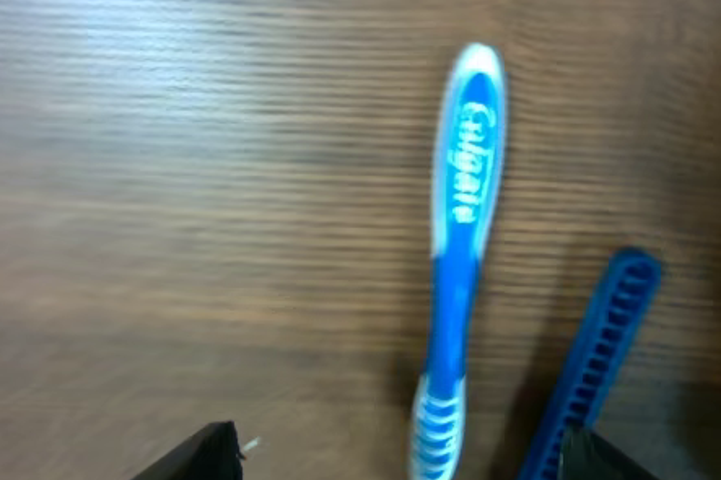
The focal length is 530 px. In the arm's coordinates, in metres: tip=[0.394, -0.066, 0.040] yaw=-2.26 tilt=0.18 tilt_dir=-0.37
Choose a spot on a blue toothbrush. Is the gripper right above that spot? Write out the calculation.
Blue toothbrush: pixel (622, 295)
Where the gripper would land: (409, 328)
Offset right in the image ≈ 0.054 m
Offset up in the image ≈ 0.013 m
Image right, in the arm's axes = (cos(yaw), sin(yaw)) = (cos(-2.26), sin(-2.26)) = (-0.636, -0.772)
Image up, in the arm's axes = (-sin(yaw), cos(yaw)) = (0.772, -0.636)
Move = offset right * image right + offset up * image up = 0.054 * (-0.636, -0.772) + 0.013 * (0.772, -0.636) = (-0.024, -0.050) m
Goal = tip + move = (0.394, -0.066) + (-0.024, -0.050) = (0.370, -0.116) m
Length of the move = sqrt((-0.024)^2 + (-0.050)^2) = 0.055 m
Lined up (within 0.02 m)? 0.055 >= 0.02, so no
